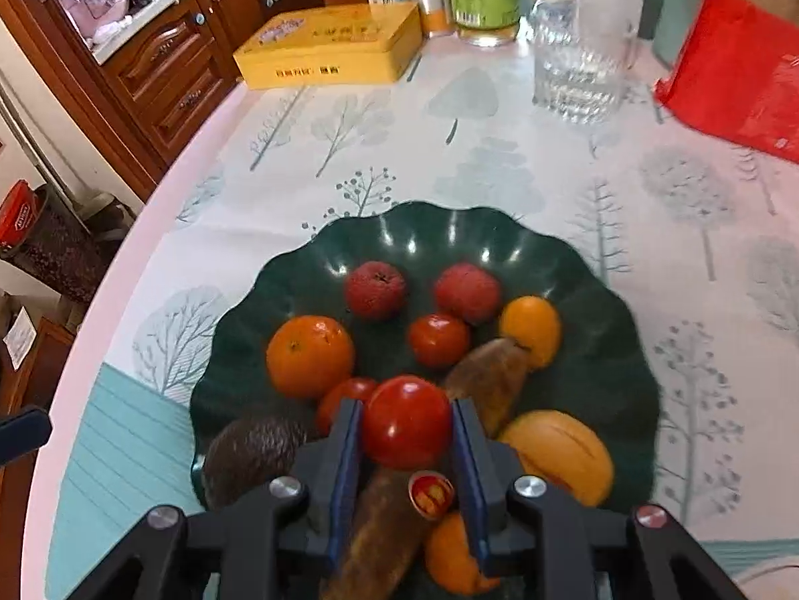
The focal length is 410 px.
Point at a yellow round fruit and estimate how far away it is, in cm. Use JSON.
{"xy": [531, 320], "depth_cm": 18.9}
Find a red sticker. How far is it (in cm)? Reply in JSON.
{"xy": [431, 492], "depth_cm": 15.5}
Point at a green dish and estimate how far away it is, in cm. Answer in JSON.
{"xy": [598, 378], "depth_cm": 18.8}
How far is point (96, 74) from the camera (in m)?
0.669
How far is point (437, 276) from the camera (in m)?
0.231
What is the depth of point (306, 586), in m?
0.157
